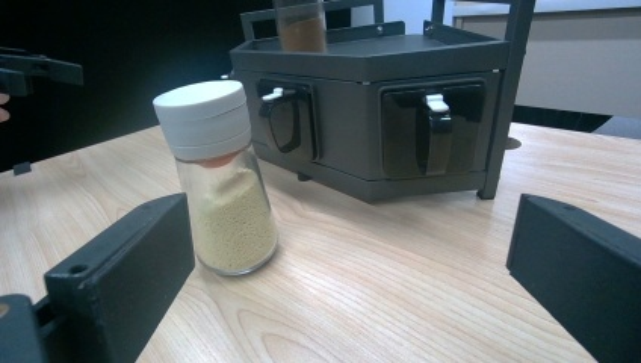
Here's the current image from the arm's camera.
(1) quick q: the white cap near (203, 108) under 460 millimetres from the cam?
Solution: Yep
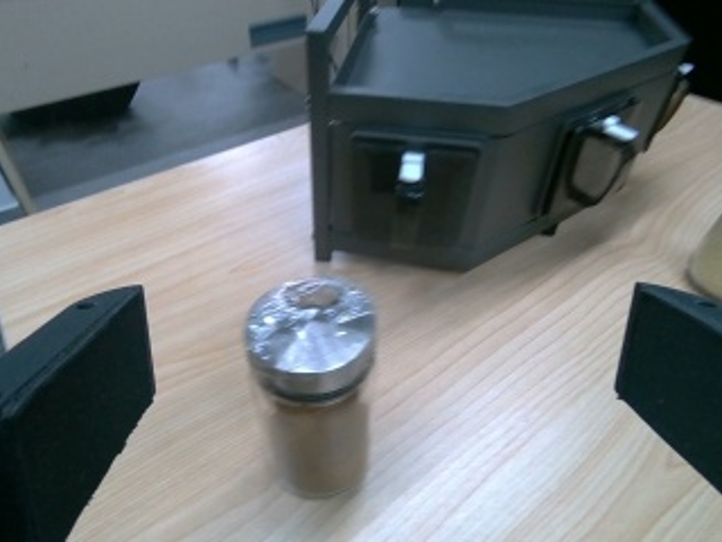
(2) quick q: point (335, 105) under 500 millimetres from the cam?
Solution: Yep
